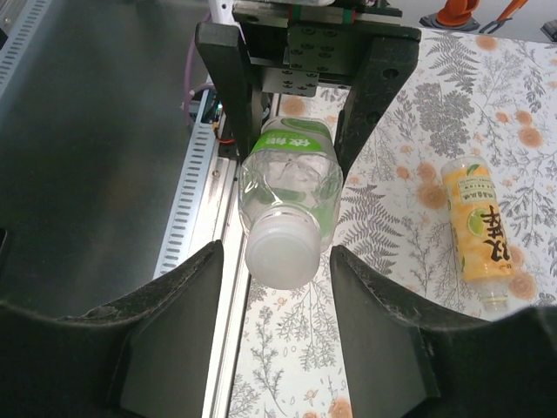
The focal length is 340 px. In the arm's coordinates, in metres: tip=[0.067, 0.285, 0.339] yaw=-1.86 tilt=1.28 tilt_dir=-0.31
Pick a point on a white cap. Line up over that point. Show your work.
White cap: pixel (283, 248)
Spot straight below the gripper: (276, 251)
Error right in the picture ≈ 0.002 m
Error up in the picture ≈ 0.000 m
Picture right, in the arm's axes = (cos(yaw), sin(yaw)) = (cos(-1.86), sin(-1.86)) = (-0.285, -0.958)
Picture up, in the arm's axes = (-sin(yaw), cos(yaw)) = (0.958, -0.285)
Move = error right × picture right + error up × picture up = 0.002 × (-0.285, -0.958) + 0.000 × (0.958, -0.285) = (-0.001, -0.002) m
New position = tip + move = (0.067, 0.285) + (-0.001, -0.002) = (0.066, 0.283) m
Length of the move = √((-0.001)² + (-0.002)²) = 0.002 m
Lined up already (within 0.02 m)? 0.002 < 0.02, so yes
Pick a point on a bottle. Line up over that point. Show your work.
Bottle: pixel (291, 174)
Spot straight below the gripper: (276, 251)
Error right in the picture ≈ 0.007 m
Error up in the picture ≈ 0.044 m
Picture right, in the arm's axes = (cos(yaw), sin(yaw)) = (cos(-1.86), sin(-1.86)) = (-0.285, -0.958)
Picture up, in the arm's axes = (-sin(yaw), cos(yaw)) = (0.958, -0.285)
Move = error right × picture right + error up × picture up = 0.007 × (-0.285, -0.958) + 0.044 × (0.958, -0.285) = (0.040, -0.019) m
New position = tip + move = (0.067, 0.285) + (0.040, -0.019) = (0.107, 0.266) m
Length of the move = √(0.040² + (-0.019)²) = 0.044 m
Lined up already (within 0.02 m)? 0.044 ≥ 0.02, so no
